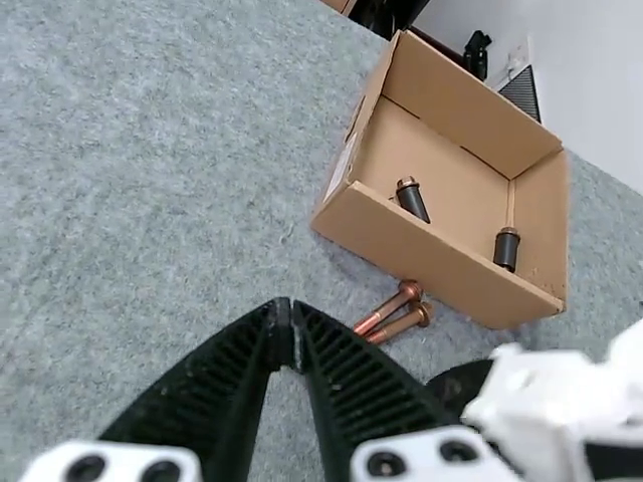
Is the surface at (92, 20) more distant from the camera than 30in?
No.
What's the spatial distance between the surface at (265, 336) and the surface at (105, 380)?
~6.2in.
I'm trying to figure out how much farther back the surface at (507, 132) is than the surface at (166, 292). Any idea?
~5.3in.
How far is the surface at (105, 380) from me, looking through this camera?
~9.3in.
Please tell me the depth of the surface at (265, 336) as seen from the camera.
~4.7in.
